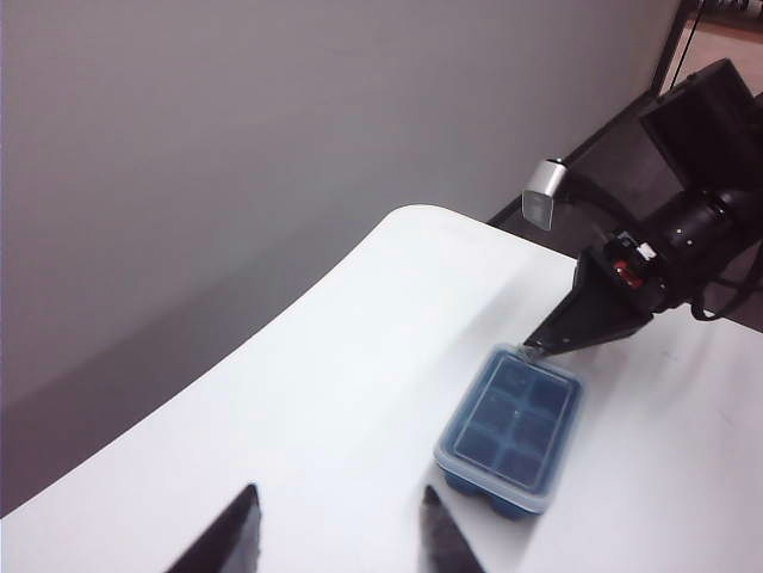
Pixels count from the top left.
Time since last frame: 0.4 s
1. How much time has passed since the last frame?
0.4 s
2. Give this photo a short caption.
Robot arm at a lidded blue tray
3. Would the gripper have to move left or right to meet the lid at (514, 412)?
right
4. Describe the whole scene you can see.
A blue tray with six compartments and a clear lid sits on a white table. A black robot arm reaches in from the right, with its gripper at the edge of the lid. Two dark, blurry fingertips show at the bottom of the view, and a plain grey surface is behind the table.
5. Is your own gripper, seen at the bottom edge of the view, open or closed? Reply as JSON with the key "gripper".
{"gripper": "open"}
